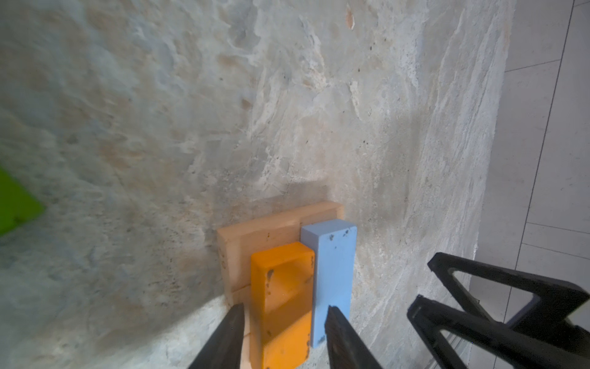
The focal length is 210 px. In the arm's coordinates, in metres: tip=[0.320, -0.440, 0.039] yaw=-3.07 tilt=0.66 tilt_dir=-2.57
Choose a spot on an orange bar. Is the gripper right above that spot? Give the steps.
Orange bar: pixel (281, 269)
Going straight down, the gripper lands at: (281, 314)
Gap right in the image: about -0.001 m
Gap up in the image: about 0.020 m
Image right, in the arm's axes = (cos(yaw), sin(yaw)) = (cos(-3.07), sin(-3.07)) = (-0.997, -0.072)
Image up, in the arm's axes = (-sin(yaw), cos(yaw)) = (0.072, -0.997)
Move = gap right * image right + gap up * image up = -0.001 * (-0.997, -0.072) + 0.020 * (0.072, -0.997) = (0.002, -0.020) m
Target = tip + move = (0.320, -0.440) + (0.002, -0.020) = (0.322, -0.460) m
Length of the move = sqrt(0.002^2 + (-0.020)^2) = 0.02010 m
Lined up (within 0.02 m)? 0.02010 >= 0.02, so no
